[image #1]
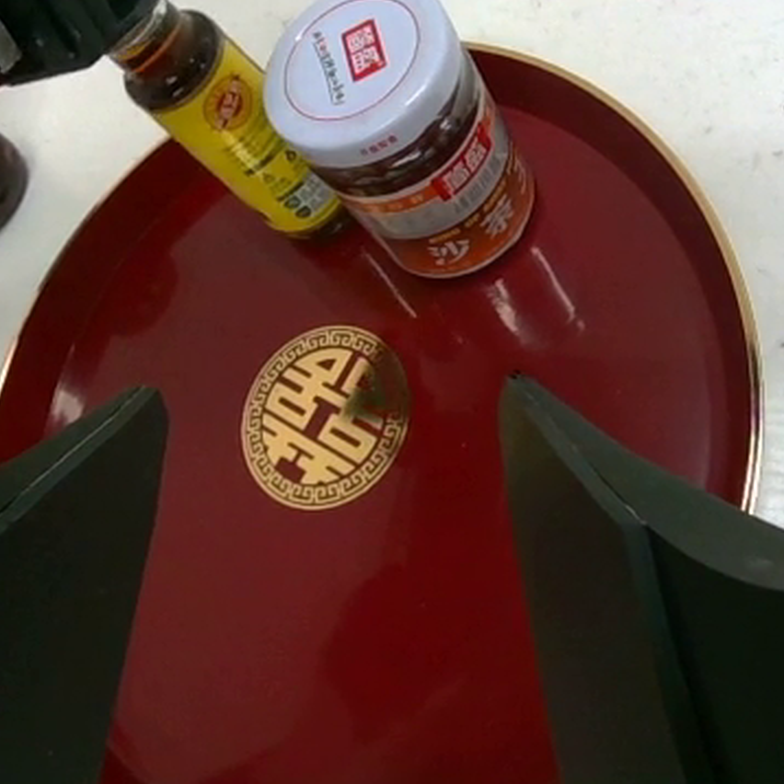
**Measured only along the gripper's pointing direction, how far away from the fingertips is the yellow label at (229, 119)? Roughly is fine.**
roughly 0.15 m

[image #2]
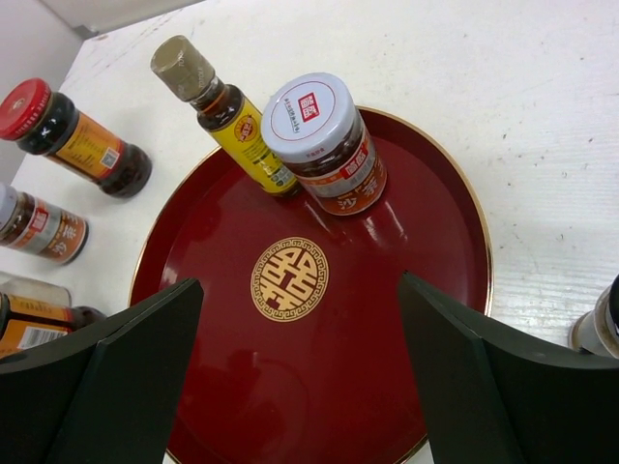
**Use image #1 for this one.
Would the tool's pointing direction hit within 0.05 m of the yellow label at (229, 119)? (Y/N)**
N

